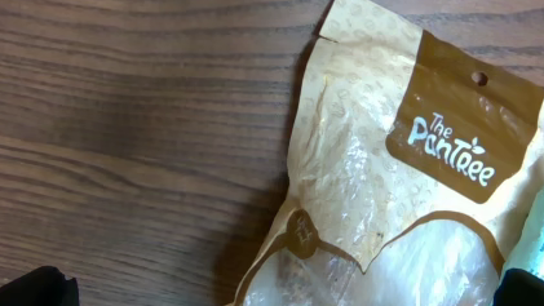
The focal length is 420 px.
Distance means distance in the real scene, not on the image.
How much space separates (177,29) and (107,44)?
0.113ft

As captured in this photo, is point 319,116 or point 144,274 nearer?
point 319,116

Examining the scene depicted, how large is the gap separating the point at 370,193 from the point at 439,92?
5.4cm

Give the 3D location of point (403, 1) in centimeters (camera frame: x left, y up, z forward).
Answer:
(-6.2, 7.1, 19.6)

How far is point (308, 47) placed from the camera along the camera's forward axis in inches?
7.86

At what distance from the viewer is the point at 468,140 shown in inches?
7.32

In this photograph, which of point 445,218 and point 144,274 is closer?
point 445,218

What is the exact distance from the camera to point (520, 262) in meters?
0.191

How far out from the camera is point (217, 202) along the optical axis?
0.707 feet

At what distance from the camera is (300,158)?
0.628 feet

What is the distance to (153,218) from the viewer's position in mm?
217

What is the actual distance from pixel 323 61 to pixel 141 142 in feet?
0.320

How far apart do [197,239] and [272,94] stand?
8.4 centimetres

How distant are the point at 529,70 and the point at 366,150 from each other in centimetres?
9.7

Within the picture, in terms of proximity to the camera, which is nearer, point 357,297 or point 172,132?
point 357,297

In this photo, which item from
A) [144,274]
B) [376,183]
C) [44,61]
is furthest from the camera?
[144,274]

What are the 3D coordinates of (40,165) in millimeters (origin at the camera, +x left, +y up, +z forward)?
(117, -7, 211)

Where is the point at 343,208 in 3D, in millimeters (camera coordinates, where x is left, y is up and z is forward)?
(-30, -23, 177)

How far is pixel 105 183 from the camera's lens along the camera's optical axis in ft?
0.699

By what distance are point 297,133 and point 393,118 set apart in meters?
0.043

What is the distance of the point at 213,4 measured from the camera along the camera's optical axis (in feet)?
0.641

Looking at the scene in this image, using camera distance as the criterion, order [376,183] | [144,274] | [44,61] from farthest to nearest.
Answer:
[144,274] > [44,61] > [376,183]

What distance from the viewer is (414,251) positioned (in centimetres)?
19.3
